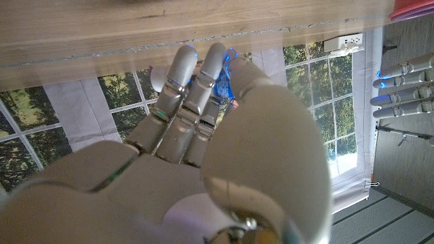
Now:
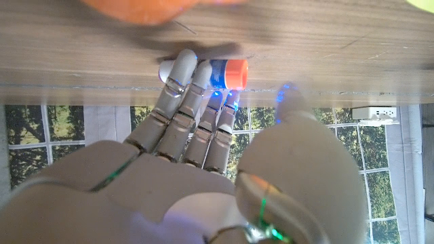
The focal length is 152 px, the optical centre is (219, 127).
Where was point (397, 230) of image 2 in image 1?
[355, 142]
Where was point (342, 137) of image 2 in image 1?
[314, 72]
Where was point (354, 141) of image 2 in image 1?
[325, 74]
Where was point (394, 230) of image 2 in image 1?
[353, 143]
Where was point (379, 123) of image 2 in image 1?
[347, 52]
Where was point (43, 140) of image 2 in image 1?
[13, 131]
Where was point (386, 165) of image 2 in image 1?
[350, 91]
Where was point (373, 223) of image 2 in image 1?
[337, 141]
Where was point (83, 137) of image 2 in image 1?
[57, 120]
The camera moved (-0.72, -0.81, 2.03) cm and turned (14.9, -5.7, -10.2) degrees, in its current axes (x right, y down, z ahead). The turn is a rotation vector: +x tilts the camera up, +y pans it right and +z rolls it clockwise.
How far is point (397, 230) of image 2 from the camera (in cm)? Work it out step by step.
In image 1: (355, 142)
Lens distortion: small, but non-square pixels can throw off triangulation
Estimated depth ≈ 66.5 cm
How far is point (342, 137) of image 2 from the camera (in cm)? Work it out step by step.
In image 1: (314, 72)
Lens distortion: small
With the camera's turn undone = (314, 72) rotated by (-14.9, 5.7, 10.2) degrees = (337, 130)
Parallax in y = 130 − 137 = -7 px, too small to triangulate
Estimated depth ≈ 66.5 cm
